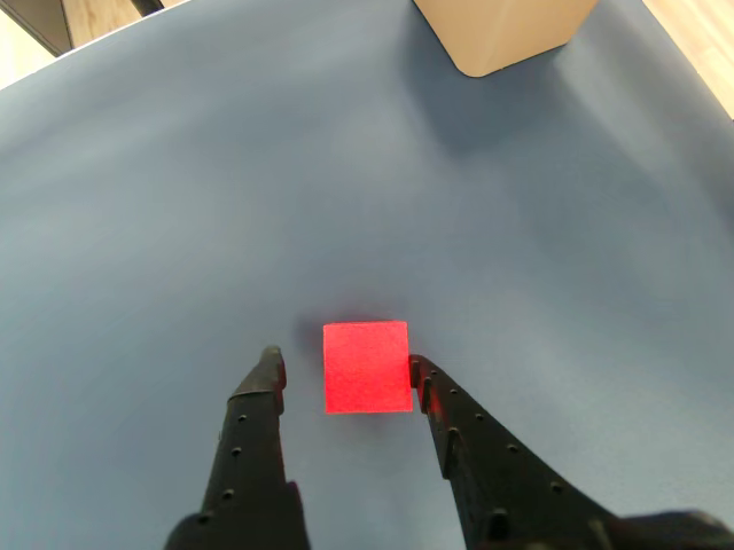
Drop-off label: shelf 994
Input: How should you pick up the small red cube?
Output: Grip its opposite sides gently.
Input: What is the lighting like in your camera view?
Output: The scene is well lit, with soft shadows on the surface.
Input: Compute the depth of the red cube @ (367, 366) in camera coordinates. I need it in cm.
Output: around 15 cm
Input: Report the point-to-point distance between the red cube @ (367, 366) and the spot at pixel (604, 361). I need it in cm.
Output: around 11 cm
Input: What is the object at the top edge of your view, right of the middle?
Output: It is a plain tan, box-like object with a rounded corner, only partly in view.
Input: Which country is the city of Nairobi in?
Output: Kenya
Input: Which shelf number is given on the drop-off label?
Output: Shelf 994
